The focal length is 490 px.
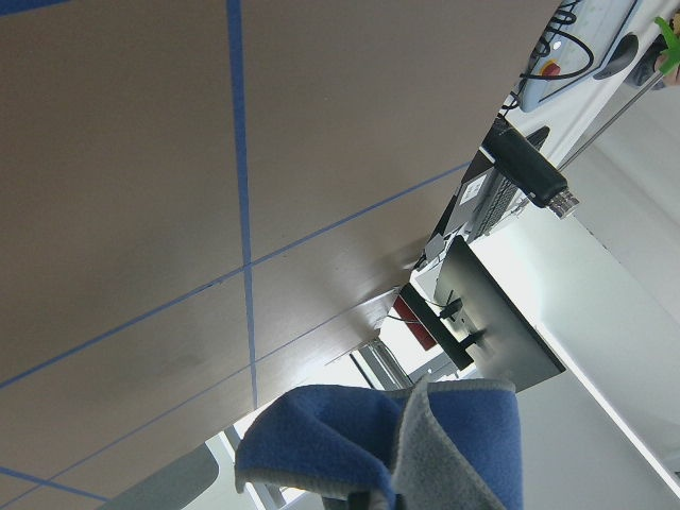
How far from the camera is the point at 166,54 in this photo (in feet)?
1.073

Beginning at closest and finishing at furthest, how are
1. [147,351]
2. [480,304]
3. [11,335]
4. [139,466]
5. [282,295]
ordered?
[11,335], [147,351], [282,295], [480,304], [139,466]

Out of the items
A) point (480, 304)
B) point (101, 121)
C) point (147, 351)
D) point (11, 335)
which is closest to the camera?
point (101, 121)

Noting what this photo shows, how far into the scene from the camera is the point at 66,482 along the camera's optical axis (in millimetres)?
907

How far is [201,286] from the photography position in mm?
607

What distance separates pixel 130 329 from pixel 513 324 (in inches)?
26.87

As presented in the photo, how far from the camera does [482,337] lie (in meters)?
1.119

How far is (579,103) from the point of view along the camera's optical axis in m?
1.162

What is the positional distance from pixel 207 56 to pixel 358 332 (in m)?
1.008

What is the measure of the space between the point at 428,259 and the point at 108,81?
104.1 centimetres

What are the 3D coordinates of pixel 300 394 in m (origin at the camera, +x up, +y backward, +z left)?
(-0.069, -0.250, 0.020)

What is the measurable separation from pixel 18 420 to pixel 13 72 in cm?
49.6

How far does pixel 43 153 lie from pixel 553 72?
0.779 meters

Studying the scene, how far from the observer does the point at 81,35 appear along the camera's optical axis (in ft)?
0.935

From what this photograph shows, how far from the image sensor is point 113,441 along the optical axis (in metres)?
0.871

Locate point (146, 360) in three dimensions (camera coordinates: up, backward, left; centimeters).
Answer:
(-14.3, -68.5, 27.0)

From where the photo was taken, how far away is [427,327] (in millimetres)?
1188

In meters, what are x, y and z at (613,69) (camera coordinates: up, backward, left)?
(0.399, -1.043, -0.578)

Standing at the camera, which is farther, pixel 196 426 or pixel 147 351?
pixel 196 426

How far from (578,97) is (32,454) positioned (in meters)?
1.247

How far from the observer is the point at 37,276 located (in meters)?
0.425

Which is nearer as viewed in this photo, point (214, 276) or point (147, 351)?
point (214, 276)

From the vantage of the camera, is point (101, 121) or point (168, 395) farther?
point (168, 395)
